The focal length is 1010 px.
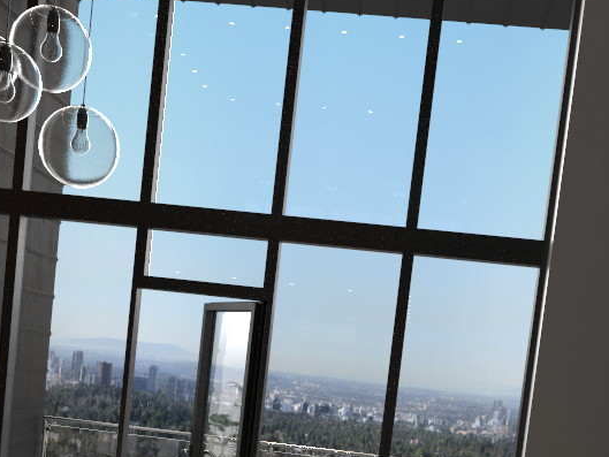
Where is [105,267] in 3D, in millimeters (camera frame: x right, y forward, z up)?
(-1312, 6760, -256)

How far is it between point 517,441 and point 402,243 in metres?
1.44

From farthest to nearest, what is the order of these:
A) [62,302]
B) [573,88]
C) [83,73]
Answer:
1. [62,302]
2. [573,88]
3. [83,73]

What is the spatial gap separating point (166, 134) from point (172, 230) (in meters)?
0.62

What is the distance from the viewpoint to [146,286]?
21.7 ft

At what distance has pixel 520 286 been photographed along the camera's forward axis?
647 cm

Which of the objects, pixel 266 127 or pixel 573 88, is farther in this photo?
pixel 266 127

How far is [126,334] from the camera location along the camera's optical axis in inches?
263

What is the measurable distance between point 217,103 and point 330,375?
1.90 metres

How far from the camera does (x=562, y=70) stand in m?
6.65

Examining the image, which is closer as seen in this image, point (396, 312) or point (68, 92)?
point (396, 312)

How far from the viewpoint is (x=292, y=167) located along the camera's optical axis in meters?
6.73

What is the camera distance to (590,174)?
20.6 feet

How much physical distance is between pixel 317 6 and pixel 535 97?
1.49 metres

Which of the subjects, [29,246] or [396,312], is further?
[29,246]

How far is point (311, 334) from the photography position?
6.56 metres

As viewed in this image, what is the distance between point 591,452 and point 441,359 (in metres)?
1.10

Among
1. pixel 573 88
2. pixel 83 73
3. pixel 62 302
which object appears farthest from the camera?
pixel 62 302

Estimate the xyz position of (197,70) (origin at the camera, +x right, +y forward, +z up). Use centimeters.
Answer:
(-69, 689, 98)

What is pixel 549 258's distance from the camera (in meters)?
6.26

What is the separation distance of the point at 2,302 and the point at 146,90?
5.46 feet

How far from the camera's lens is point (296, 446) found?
21.2 feet

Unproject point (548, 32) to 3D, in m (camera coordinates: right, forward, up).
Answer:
(1.51, 6.69, 1.17)
